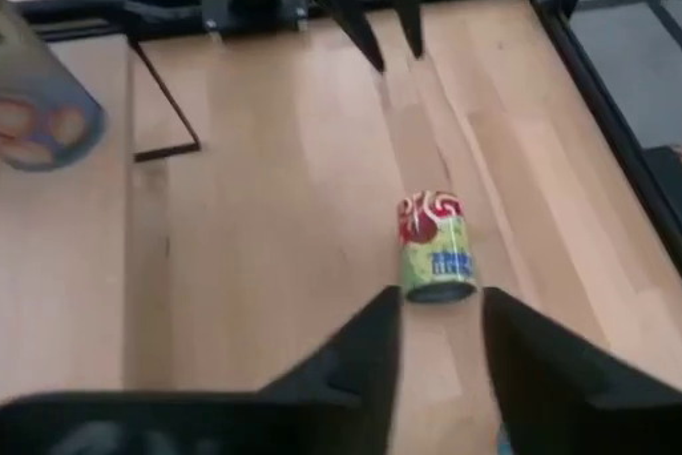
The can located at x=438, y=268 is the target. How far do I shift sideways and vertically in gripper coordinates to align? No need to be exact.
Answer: Right 2 cm / down 9 cm
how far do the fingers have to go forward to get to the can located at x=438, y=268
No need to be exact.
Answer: 22 cm
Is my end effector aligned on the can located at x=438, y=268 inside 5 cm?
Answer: Nope
